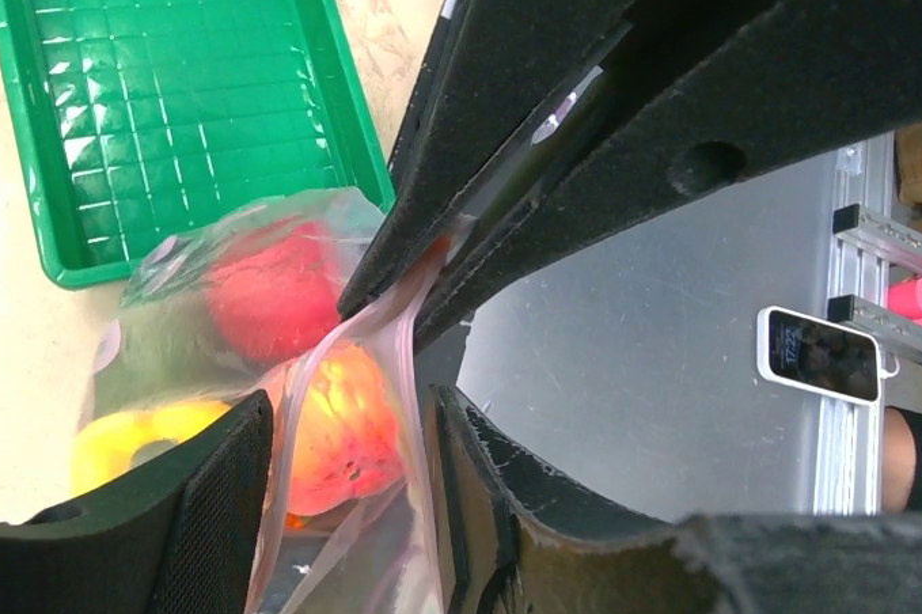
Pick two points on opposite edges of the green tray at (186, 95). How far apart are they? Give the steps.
True span ~ 24.4 cm
Edge pixels: (14, 130), (351, 59)
Apparent span = sqrt((351 - 14)**2 + (130 - 59)**2) = 344 px
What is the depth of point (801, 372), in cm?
59.3
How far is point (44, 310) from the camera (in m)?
0.41
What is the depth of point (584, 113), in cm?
8.3
